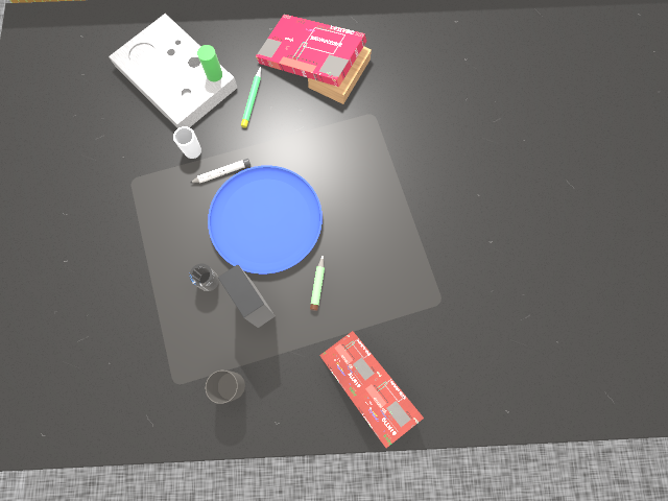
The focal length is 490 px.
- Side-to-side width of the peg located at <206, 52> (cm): 3.1 centimeters
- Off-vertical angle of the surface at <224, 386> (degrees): 89°
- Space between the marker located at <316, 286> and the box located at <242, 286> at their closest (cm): 5.8 centimeters
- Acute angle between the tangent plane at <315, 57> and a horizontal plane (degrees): 15°
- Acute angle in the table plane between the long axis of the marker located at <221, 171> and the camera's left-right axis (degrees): 22°
